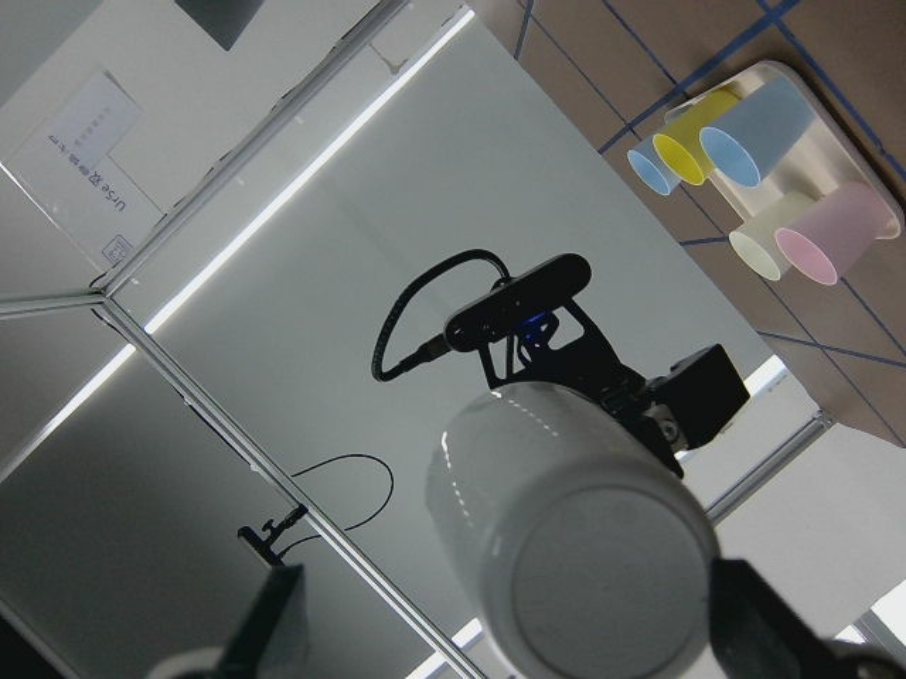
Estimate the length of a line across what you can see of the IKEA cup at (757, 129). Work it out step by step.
Physical span ≈ 6.4 cm
Edges: (739, 104), (780, 159)
Apparent span = √((780 - 739)² + (159 - 104)²) = 69 px
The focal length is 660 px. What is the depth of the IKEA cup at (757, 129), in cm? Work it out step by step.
Distance from the camera = focal length · physical span / apparent span = 660 · 6.4 / 69 = 61.2 cm
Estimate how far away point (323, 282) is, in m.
2.48
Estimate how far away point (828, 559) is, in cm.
252.3
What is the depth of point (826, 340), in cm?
103.8
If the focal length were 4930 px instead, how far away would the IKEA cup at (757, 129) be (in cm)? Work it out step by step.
Distance from the camera = focal length · physical span / apparent span = 4930 · 6.4 / 69 = 457.3 cm
